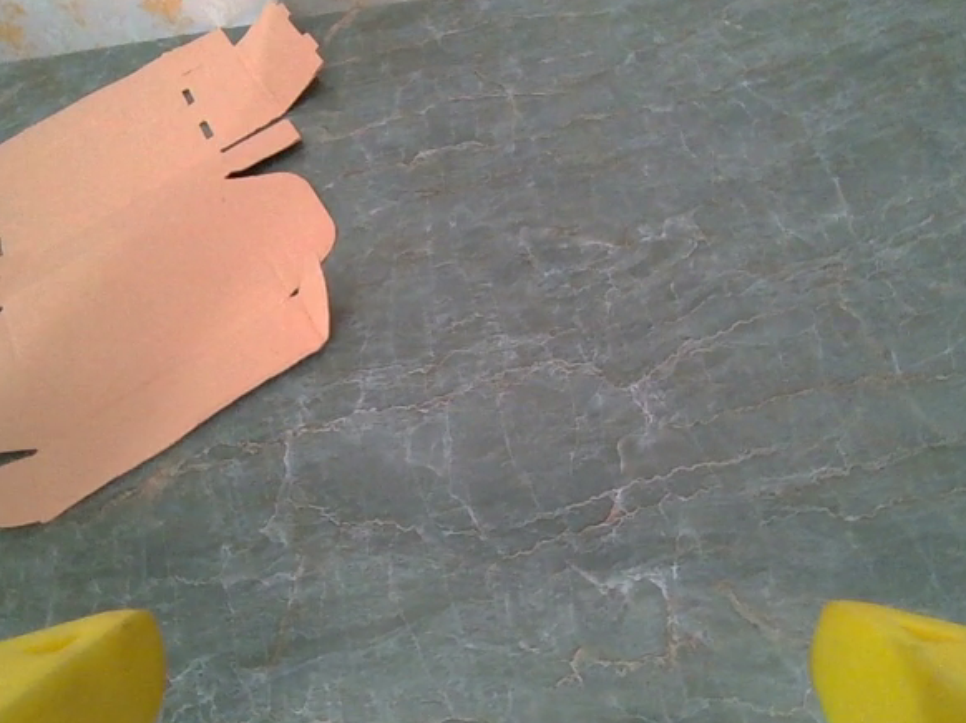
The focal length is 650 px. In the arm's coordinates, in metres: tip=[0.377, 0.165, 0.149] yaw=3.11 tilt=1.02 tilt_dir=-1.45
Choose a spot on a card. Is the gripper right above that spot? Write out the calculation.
Card: at (143, 314)
Going straight down, the gripper lands at: (581, 714)
Gap right in the image ≈ -0.210 m
Gap up in the image ≈ 0.189 m
Image right, in the arm's axes = (cos(yaw), sin(yaw)) = (cos(3.11), sin(3.11)) = (-1.000, 0.032)
Image up, in the arm's axes = (-sin(yaw), cos(yaw)) = (-0.032, -1.000)
Move = gap right × image right + gap up × image up = -0.210 × (-1.000, 0.032) + 0.189 × (-0.032, -1.000) = (0.204, -0.196) m
Target = tip + move = (0.377, 0.165) + (0.204, -0.196) = (0.581, -0.031) m
Distance to move = √(0.204² + (-0.196)²) = 0.283 m
Lined up (within 0.02 m)? 0.283 ≥ 0.02, so no
